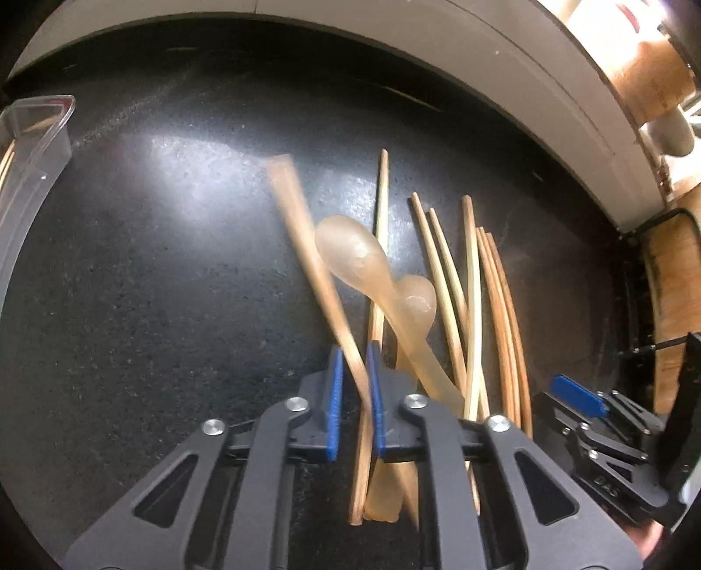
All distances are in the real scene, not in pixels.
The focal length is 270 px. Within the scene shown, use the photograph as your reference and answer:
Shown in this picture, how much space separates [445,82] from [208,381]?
0.958ft

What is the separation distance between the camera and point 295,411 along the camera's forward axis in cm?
7.6

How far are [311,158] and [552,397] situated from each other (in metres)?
0.23

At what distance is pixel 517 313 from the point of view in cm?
18.3

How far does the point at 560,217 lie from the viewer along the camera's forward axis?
26.0 centimetres

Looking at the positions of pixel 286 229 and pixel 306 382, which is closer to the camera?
pixel 306 382

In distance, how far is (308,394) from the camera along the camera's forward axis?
0.09 metres

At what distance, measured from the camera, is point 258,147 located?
146 millimetres

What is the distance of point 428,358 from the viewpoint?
0.13m

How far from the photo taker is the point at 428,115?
0.693ft

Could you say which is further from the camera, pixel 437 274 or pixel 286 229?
pixel 437 274

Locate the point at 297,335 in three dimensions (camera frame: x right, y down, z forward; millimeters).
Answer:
(-25, 25, 127)

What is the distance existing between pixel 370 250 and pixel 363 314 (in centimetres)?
4.0

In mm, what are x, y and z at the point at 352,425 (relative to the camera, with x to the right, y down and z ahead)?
(1, 72, 124)

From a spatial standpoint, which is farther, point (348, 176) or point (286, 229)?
point (348, 176)

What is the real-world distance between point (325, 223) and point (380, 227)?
49 millimetres

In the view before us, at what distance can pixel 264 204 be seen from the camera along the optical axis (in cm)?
13.8
